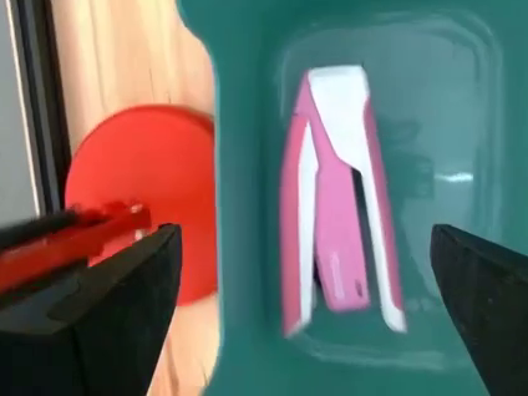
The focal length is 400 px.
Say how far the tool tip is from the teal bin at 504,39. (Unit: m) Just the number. 0.202
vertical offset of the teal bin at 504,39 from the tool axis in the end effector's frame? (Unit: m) up 0.051
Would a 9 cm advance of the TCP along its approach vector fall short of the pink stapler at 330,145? yes
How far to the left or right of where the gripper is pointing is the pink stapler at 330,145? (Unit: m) right 0.022
